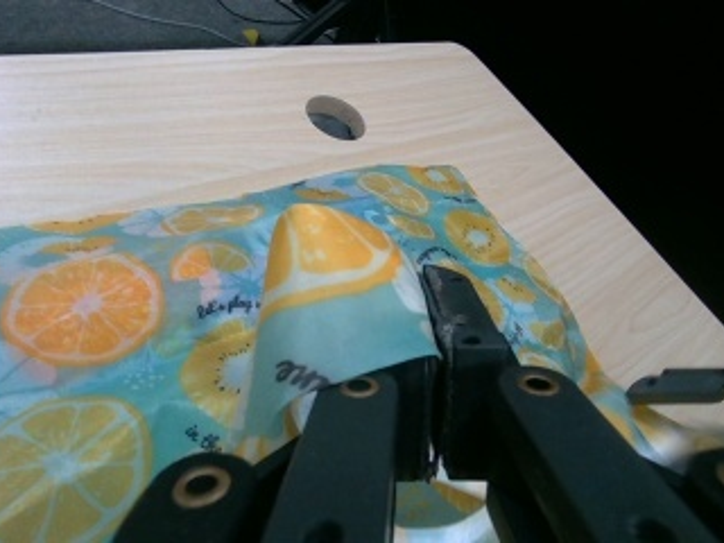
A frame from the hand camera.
Looking at this photo, what's the depth of point <566, 268> in m?
Approximately 0.399 meters

In this picture, how far from the camera is point <372, 397> in m?
Approximately 0.072 meters

Check if point <80, 311> is closer to camera than point <259, 247>. Answer yes or no.
Yes

Any idea how far point <259, 247> is from point <80, 311> in m?
Approximately 0.074 meters

How much greater is the camera distance to point <582, 179> than to point <451, 401> in m?
Approximately 0.409 meters

